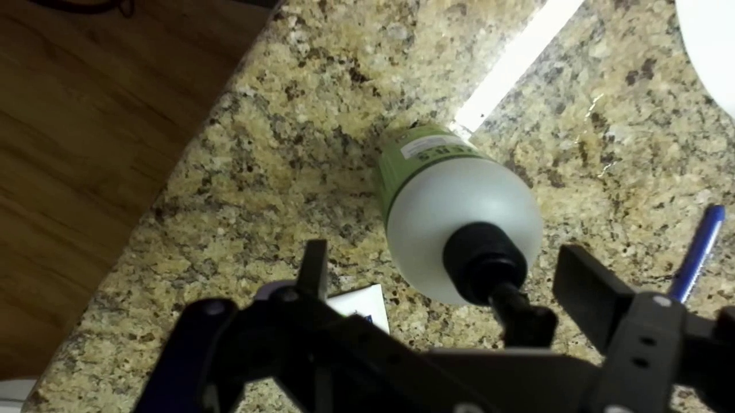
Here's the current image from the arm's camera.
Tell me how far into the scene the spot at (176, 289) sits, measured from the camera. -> 31.5 centimetres
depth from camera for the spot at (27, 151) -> 107.4 centimetres
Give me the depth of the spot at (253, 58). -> 26.3 centimetres
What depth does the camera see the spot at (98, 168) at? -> 109.7 centimetres
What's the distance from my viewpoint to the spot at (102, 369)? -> 33.7 centimetres
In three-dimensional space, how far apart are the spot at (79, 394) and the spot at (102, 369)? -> 3.4 centimetres
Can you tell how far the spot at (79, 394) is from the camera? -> 34.4 centimetres
